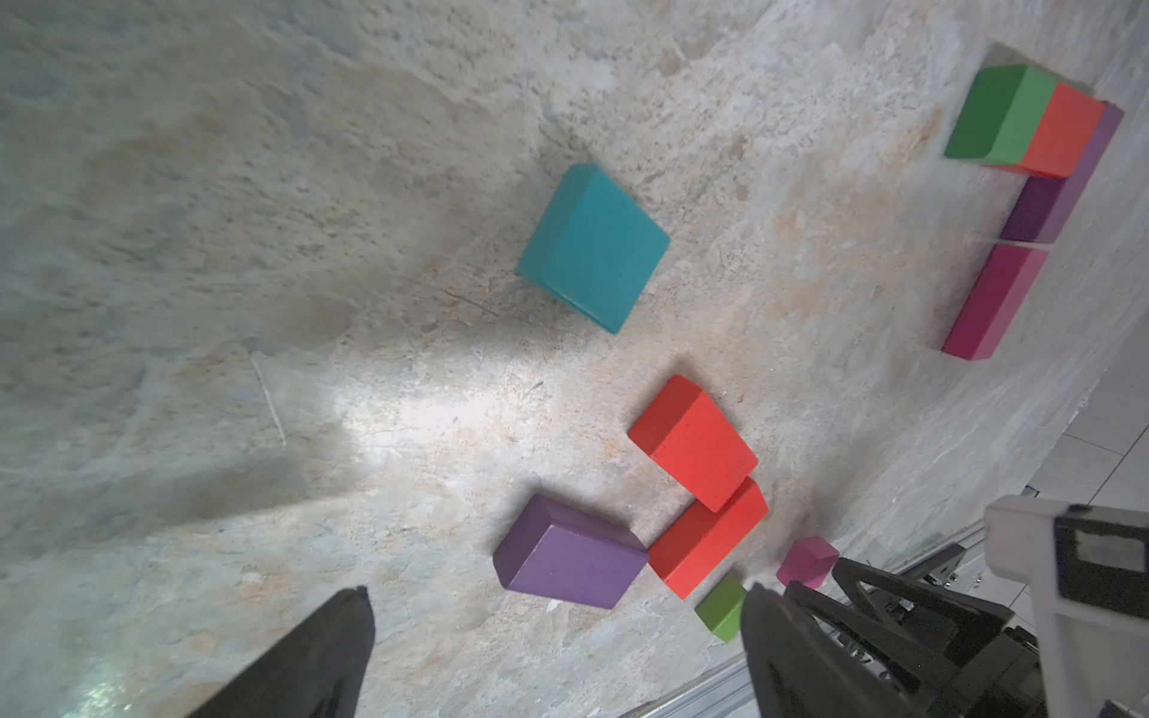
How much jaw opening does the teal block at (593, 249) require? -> 3.2 cm.
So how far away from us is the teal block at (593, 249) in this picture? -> 9.9 cm.
